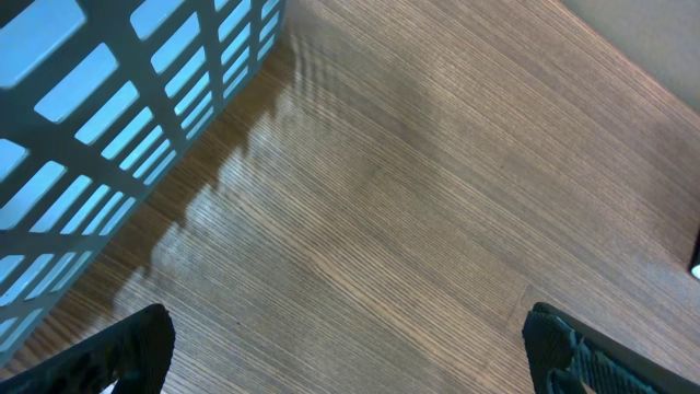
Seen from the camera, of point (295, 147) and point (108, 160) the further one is point (295, 147).
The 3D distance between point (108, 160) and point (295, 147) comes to 153 mm.
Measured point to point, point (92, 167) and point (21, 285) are 69 mm apart.
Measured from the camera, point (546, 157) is 335 mm away.
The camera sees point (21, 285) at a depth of 157 mm.
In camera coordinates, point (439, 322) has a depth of 282 mm.
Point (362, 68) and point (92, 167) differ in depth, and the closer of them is point (92, 167).
